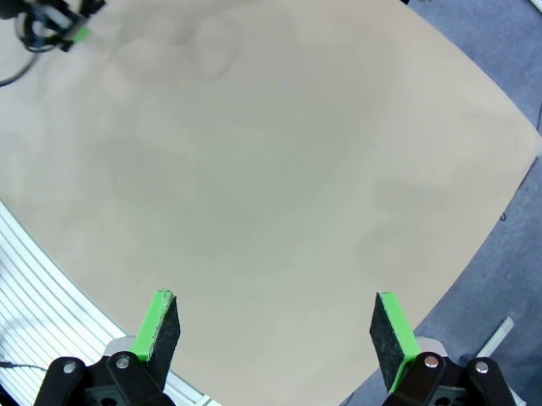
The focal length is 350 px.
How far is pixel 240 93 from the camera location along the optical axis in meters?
0.43

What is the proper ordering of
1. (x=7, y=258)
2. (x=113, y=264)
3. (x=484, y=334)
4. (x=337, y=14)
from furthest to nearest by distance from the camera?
(x=484, y=334) → (x=7, y=258) → (x=113, y=264) → (x=337, y=14)

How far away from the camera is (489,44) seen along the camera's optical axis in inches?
47.96

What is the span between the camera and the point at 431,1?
122.4 cm

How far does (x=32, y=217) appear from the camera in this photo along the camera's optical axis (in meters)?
0.45

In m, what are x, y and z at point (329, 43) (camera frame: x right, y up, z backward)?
(0.075, 0.206, -0.416)

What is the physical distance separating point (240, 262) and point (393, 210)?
20.2cm

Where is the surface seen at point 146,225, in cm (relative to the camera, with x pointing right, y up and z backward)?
(-16.3, -3.0, -44.1)

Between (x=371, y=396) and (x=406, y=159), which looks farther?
(x=371, y=396)

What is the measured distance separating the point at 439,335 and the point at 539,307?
560 millimetres

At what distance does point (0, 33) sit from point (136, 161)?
407 mm

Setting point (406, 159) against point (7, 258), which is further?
point (7, 258)

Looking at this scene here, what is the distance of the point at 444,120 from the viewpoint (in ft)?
1.35

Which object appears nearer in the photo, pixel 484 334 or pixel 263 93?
pixel 263 93

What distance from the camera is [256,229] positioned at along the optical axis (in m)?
0.43

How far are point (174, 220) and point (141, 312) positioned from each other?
0.459 ft

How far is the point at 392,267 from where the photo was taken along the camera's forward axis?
425 mm

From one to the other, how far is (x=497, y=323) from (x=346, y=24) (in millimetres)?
1489

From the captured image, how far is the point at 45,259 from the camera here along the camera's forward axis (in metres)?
0.61

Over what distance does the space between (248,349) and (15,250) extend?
1.839 feet

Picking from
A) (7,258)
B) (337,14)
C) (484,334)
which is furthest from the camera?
(484,334)

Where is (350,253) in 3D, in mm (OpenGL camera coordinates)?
(99, -63, -427)

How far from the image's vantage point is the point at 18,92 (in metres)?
0.45
